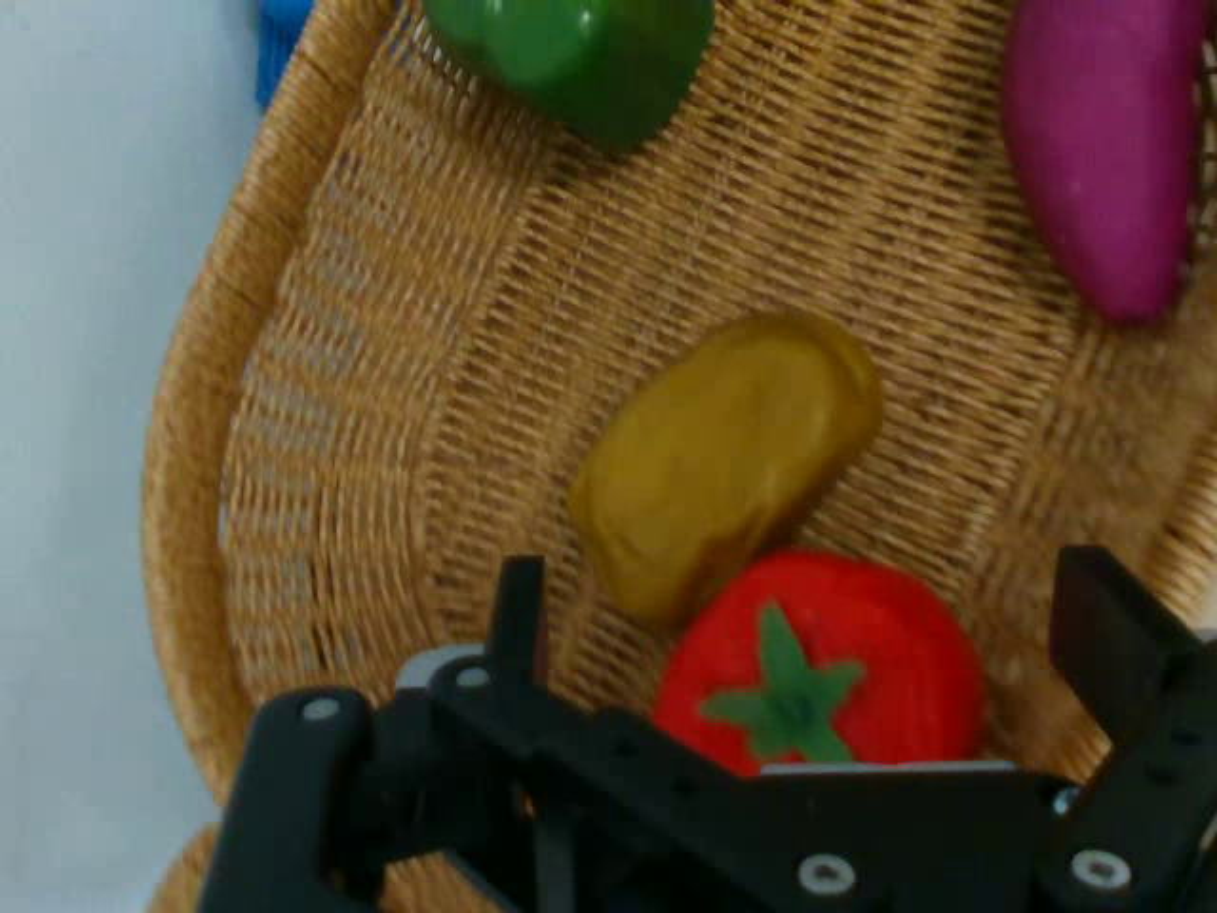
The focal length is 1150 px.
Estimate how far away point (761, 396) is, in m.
0.278
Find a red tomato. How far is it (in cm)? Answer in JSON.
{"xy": [828, 657], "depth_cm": 24.7}
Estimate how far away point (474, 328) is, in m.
0.350
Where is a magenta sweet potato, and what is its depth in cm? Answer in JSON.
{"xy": [1109, 145], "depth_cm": 28.0}
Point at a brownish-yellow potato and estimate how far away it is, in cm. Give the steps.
Location: (725, 459)
Edge pixels: (656, 376), (786, 533)
Apparent span = √((786 − 656)² + (533 − 376)²) = 204 px
Real span ≈ 5.1 cm
Distance = focal length × real span / apparent span = 1150 × 5.1 / 204 = 28.8 cm
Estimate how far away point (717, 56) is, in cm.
33.8
